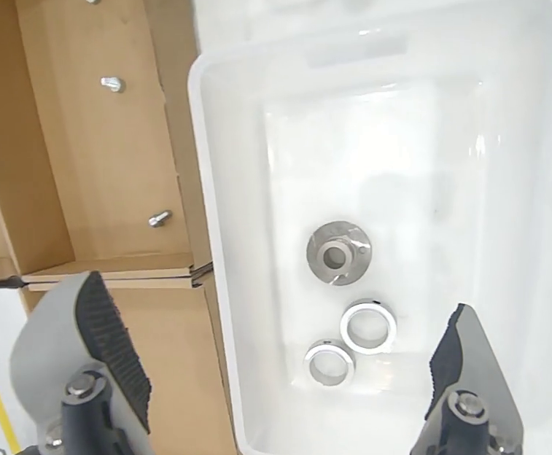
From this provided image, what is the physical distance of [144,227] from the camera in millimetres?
372

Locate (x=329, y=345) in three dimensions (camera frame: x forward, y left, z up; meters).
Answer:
(0.309, -0.050, -0.108)

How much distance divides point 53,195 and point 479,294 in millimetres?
443

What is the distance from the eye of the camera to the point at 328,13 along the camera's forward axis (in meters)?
0.291

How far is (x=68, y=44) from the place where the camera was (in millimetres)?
367

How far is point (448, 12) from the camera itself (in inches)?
7.89

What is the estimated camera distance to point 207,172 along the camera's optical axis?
9.39 inches

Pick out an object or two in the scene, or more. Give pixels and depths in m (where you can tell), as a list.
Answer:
- clear plastic tray (216, 121)
- metal flange (338, 254): 0.294 m

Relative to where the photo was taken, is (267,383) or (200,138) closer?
(200,138)

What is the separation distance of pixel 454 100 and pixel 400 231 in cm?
10.2

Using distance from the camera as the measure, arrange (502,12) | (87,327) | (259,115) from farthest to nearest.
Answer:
(259,115), (502,12), (87,327)

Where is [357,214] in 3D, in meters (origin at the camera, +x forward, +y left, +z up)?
(0.301, -0.069, 0.010)

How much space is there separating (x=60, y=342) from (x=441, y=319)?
0.953 ft

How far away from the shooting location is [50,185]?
395 mm

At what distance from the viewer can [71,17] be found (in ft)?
1.184

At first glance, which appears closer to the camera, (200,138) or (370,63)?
(200,138)

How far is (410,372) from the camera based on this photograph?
0.987ft

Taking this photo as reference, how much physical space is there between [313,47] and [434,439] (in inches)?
8.46
